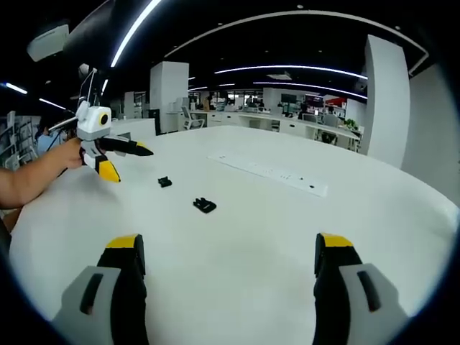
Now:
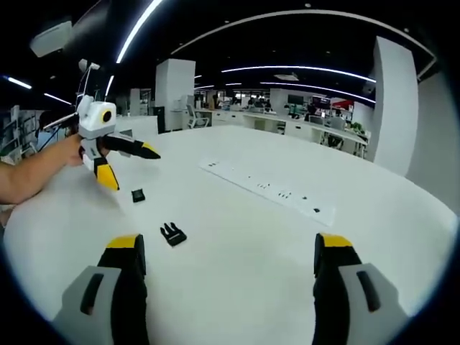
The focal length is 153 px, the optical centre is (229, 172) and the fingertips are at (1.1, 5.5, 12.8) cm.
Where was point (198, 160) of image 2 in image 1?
[199, 156]
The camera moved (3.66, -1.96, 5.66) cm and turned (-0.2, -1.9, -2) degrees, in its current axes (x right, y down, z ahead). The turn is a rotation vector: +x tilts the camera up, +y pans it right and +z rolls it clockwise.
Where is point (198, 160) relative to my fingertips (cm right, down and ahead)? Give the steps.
Same point in image 1: (199, 156)
Lens distortion: small
Corrected for the turn = (199, 156) rotated by (0.2, 1.9, 2) degrees = (205, 155)
Shift in x = 205 - 198 = 7 px, too small to triangulate
Estimated depth ≈ 35.9 cm
Right of the camera ≈ -7.5 cm
Down from the camera ≈ -2.7 cm
Offset = (right, down, depth) - fingertips = (-7.5, -2.7, 35.9) - (1.1, 5.5, 12.8) = (-8.6, -8.2, 23.1) cm
Is that point where the fingertips would close? no
